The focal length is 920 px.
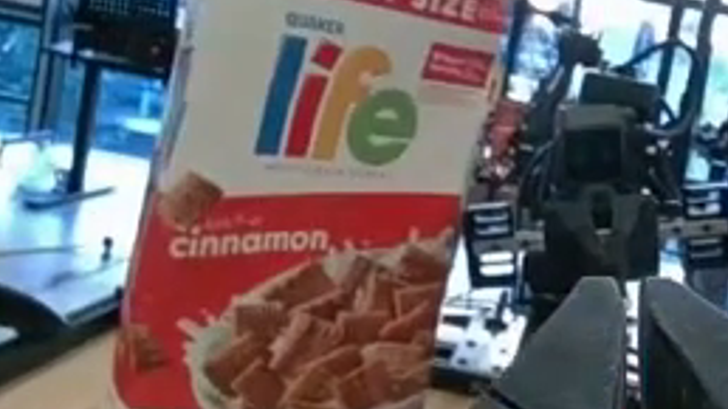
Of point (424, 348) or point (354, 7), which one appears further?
point (424, 348)

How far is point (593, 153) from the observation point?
61.0 centimetres

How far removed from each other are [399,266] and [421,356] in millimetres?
69

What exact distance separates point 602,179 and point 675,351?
0.550 metres

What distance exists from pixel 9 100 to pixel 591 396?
18.281 ft

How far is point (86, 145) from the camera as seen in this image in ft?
16.830

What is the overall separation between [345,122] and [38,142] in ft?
16.494

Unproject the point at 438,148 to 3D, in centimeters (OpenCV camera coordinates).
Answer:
(5.0, -3.7, 59.3)

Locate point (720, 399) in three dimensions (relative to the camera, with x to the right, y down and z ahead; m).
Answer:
(0.028, 0.016, 0.069)

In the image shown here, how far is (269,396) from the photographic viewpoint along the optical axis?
58.3cm

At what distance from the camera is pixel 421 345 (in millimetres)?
628

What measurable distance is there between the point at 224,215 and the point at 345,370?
0.451 feet

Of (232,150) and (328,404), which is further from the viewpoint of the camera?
(328,404)

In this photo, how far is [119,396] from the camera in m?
0.548

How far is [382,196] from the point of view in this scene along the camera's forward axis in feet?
1.917

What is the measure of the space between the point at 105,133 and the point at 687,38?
10.461 feet

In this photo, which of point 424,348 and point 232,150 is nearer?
point 232,150

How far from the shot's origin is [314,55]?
0.526m

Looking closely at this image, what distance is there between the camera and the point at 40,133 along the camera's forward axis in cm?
526.7

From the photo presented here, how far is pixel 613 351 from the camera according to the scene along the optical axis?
0.080 metres

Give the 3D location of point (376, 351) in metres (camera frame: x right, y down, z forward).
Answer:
(0.011, 0.095, 0.611)
